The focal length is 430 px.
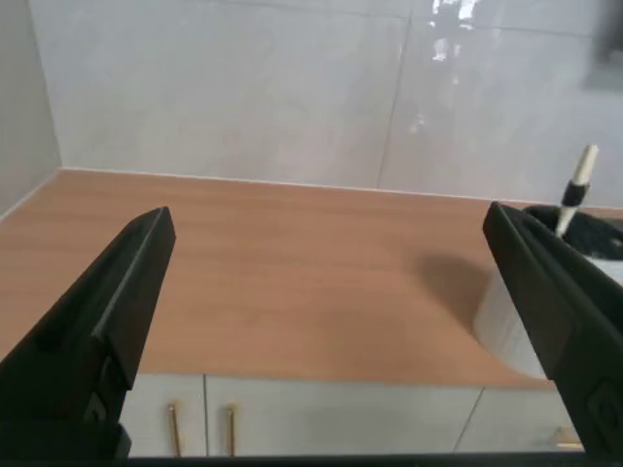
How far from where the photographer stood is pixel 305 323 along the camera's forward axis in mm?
622

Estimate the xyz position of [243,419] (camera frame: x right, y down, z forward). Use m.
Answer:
(-0.101, 0.273, 0.610)

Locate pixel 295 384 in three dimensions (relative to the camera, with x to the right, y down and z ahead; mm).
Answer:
(-23, 202, 560)

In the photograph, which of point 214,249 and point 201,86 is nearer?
point 214,249

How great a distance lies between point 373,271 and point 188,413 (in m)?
0.381

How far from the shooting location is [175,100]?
3.059 feet

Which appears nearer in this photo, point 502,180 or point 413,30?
point 413,30

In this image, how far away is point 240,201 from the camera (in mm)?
944

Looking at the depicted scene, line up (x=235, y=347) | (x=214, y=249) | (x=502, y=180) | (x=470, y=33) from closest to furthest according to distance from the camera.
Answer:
(x=235, y=347), (x=214, y=249), (x=470, y=33), (x=502, y=180)

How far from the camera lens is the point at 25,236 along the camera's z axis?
28.62 inches

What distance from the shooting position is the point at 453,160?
41.52 inches

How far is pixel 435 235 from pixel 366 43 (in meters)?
0.431

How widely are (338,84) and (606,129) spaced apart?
0.675 meters

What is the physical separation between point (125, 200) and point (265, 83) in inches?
15.52

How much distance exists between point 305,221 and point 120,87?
501 millimetres

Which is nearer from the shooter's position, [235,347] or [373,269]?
[235,347]

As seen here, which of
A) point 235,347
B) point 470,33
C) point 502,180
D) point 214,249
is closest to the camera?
point 235,347

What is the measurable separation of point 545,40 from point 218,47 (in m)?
0.701

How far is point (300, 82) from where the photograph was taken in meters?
0.929

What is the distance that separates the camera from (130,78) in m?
0.902

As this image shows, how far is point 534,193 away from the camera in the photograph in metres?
1.123

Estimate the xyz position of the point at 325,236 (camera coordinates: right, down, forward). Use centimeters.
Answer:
(2.6, 0.7, 84.6)

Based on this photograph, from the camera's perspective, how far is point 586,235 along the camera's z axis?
0.548 metres
